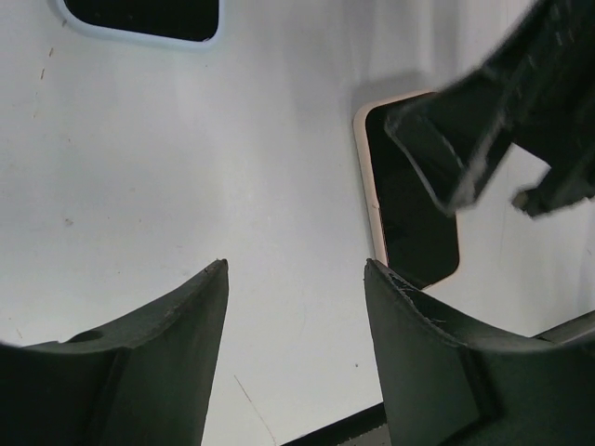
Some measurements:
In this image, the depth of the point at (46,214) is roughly 18.2 cm.
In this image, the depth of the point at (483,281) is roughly 33.2 cm.
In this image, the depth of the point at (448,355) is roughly 6.7 cm.
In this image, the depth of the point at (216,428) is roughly 24.6 cm.
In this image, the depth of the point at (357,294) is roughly 27.4 cm.
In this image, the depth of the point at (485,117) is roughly 16.1 cm.
